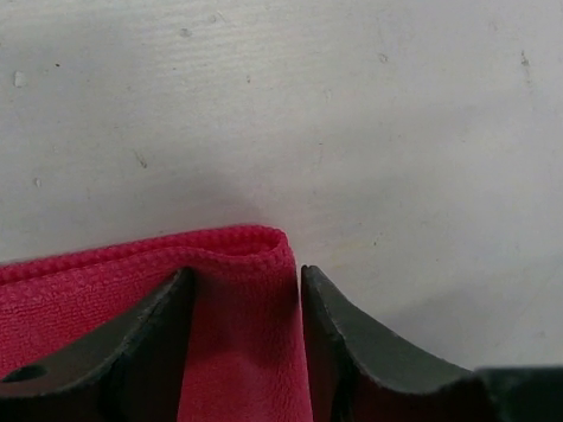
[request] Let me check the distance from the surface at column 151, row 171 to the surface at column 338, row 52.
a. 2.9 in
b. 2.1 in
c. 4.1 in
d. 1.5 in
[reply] a. 2.9 in
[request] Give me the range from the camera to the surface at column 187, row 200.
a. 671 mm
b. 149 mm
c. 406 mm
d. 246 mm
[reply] b. 149 mm
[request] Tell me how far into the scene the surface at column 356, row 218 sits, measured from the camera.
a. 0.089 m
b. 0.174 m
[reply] b. 0.174 m
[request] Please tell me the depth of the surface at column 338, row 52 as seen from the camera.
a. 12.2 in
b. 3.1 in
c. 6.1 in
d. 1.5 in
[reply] c. 6.1 in
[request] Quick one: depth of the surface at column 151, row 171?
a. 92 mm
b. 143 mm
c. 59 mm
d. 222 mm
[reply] b. 143 mm
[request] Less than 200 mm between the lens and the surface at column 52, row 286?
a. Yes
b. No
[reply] a. Yes
